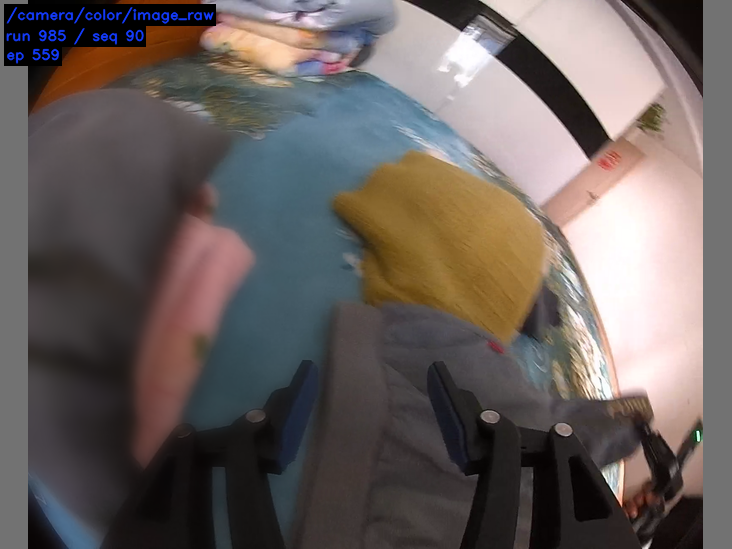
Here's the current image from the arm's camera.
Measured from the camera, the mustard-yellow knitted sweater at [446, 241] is 27.8 cm away.
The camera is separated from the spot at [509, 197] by 33.5 cm.
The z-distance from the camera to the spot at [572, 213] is 227.1 cm.
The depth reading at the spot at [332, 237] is 27.5 cm.
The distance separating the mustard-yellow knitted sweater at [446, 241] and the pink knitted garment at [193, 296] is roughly 25.1 cm.
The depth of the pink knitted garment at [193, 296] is 13.3 cm.
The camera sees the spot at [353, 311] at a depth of 20.6 cm.
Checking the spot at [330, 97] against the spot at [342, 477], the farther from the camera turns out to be the spot at [330, 97].
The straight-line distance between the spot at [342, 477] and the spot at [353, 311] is 12.8 cm.
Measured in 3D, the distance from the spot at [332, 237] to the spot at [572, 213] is 328.7 cm.
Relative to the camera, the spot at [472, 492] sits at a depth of 16.3 cm.
